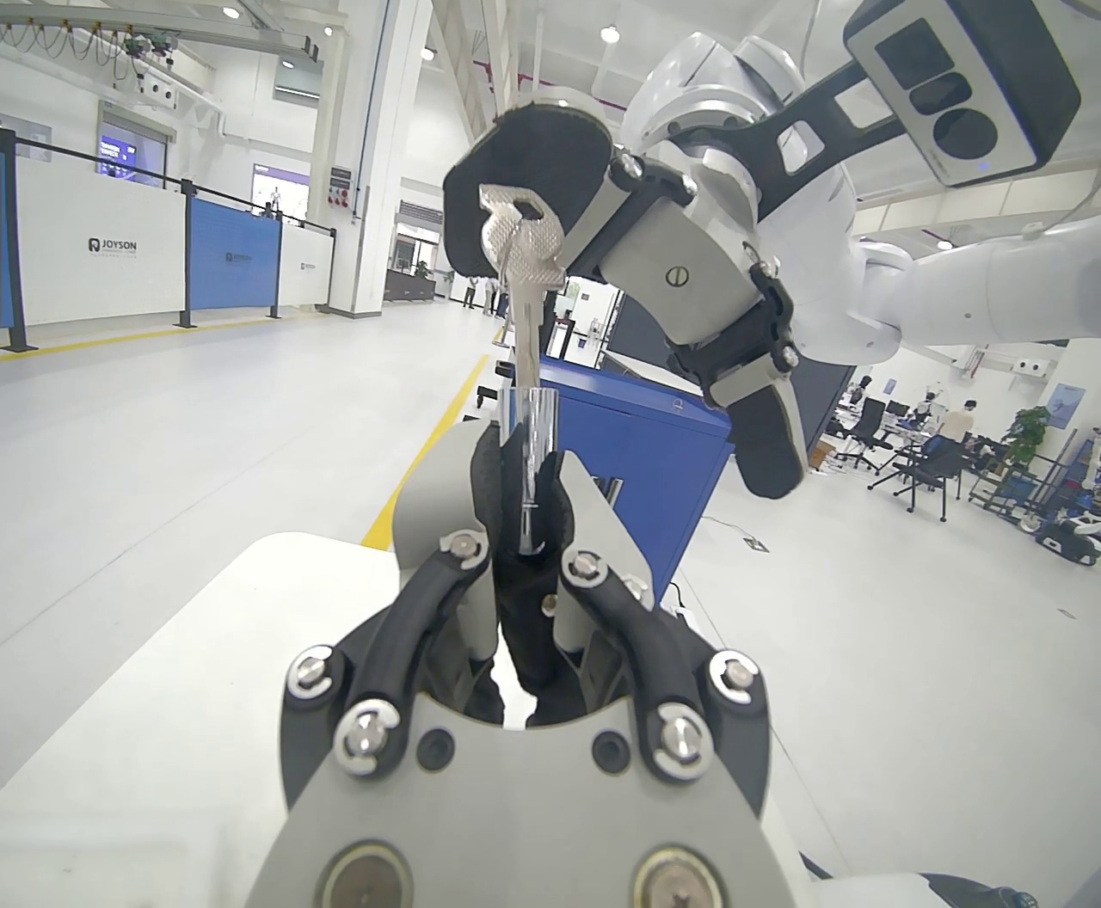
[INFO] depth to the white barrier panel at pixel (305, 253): 188.6 inches
